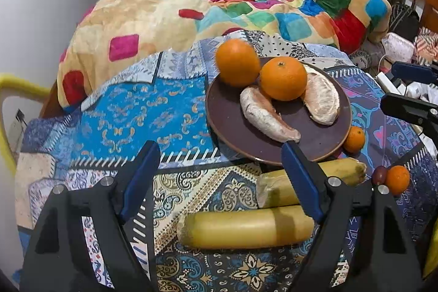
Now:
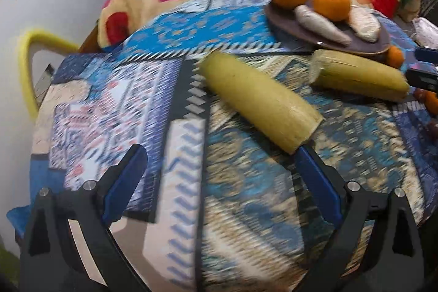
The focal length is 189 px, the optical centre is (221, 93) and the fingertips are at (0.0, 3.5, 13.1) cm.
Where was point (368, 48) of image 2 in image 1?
[323, 141]
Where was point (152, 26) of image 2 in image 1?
[98, 113]
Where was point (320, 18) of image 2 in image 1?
[266, 116]
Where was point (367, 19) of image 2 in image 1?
[325, 95]
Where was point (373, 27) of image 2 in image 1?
[332, 106]
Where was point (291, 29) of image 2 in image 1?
[228, 138]
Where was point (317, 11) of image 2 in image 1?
[266, 95]
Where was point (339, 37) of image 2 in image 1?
[287, 138]
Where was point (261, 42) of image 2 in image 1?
[198, 149]
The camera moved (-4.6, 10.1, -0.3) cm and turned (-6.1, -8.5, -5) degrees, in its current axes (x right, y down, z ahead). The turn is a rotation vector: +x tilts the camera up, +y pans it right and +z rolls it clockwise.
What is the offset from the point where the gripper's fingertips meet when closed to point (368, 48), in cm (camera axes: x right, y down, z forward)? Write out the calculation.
In image 1: (323, 141)
Lens distortion: too large to triangulate
Estimated depth ≈ 18.1 cm
Right of the camera ≈ 18.9 cm
Down from the camera ≈ -5.8 cm
Offset = (right, down, depth) - fingertips = (18.9, -5.8, 18.1) - (0.0, 3.5, 13.1) = (18.9, -9.3, 5.0) cm
Between the fingers? no
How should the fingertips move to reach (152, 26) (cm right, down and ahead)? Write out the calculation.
In image 1: (98, 113)
Lens distortion: too large to triangulate
Estimated depth ≈ 28.4 cm
Right of the camera ≈ -11.3 cm
Down from the camera ≈ -11.1 cm
Offset = (right, down, depth) - fingertips = (-11.3, -11.1, 28.4) - (0.0, 3.5, 13.1) = (-11.3, -14.6, 15.3) cm
Between the fingers? no
